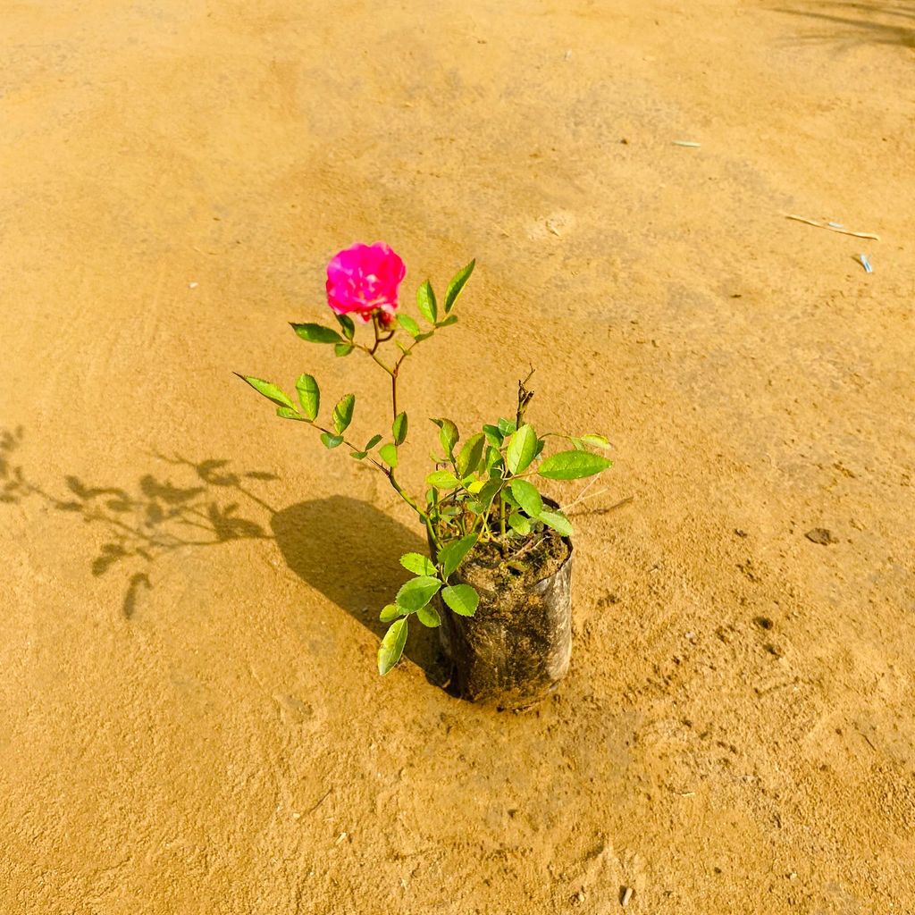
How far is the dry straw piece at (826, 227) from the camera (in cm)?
143.1
